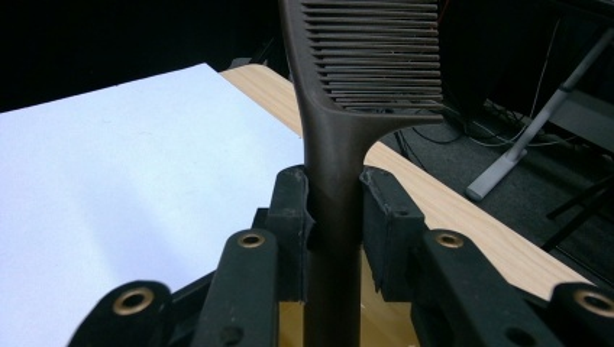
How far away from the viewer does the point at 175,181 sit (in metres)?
0.286

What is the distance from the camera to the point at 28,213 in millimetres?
243

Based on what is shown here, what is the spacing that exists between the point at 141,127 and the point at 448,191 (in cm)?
33.9

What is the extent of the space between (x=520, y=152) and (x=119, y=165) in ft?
5.026

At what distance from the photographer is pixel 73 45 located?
2.466 feet

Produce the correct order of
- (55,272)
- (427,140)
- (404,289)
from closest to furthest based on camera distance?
(404,289) → (55,272) → (427,140)

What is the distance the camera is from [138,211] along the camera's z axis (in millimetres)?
258

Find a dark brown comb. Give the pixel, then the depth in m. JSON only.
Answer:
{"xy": [333, 145], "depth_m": 0.082}

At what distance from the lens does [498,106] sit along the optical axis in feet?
5.233

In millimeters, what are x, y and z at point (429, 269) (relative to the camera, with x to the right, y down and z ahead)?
(25, 19, 63)

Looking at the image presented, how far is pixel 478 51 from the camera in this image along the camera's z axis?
123.7cm

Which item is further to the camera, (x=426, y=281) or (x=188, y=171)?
(x=188, y=171)

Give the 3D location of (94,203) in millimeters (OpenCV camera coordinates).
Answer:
(-174, 25, 258)

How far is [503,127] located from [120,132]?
173.7 cm

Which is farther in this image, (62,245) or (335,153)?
(62,245)

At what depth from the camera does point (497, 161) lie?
1.380m

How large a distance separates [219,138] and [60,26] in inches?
26.35

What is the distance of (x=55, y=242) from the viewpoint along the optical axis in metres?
0.230
